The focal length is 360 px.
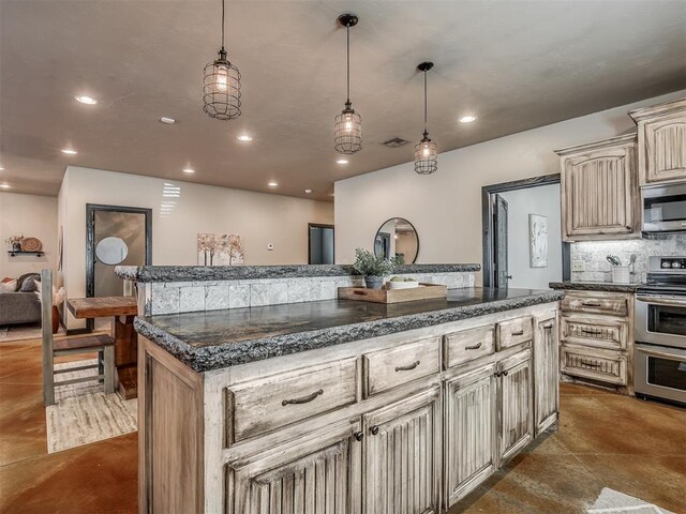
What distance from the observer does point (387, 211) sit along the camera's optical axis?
19.4 ft

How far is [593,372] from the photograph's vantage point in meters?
3.36

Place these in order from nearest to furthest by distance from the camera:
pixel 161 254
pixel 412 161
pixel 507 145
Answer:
pixel 507 145 < pixel 412 161 < pixel 161 254

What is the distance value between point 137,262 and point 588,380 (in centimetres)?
665

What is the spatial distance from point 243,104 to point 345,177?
10.7 ft

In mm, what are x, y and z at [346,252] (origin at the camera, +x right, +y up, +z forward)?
(69, 88, 6684)

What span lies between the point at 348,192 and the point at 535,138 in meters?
3.27

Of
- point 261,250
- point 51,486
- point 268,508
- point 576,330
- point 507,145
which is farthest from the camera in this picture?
point 261,250

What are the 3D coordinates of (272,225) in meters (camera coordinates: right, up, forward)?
(-1.56, 0.70, 8.11)

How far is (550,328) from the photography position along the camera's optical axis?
7.65 ft

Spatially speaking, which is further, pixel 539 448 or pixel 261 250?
pixel 261 250

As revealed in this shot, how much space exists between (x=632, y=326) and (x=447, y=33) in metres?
2.82

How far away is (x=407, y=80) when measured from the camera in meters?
2.97

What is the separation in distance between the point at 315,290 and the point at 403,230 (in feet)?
12.5

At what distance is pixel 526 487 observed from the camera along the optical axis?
192 cm

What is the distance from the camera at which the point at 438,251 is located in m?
5.10

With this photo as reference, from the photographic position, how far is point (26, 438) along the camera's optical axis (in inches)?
96.8

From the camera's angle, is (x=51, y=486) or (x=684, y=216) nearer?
(x=51, y=486)

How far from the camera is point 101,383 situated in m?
3.49

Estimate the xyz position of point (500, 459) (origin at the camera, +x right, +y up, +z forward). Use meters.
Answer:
(0.81, -1.05, 1.88)

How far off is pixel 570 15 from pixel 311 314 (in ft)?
7.71

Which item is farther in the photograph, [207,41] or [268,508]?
[207,41]

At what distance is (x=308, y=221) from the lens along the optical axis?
8719 mm
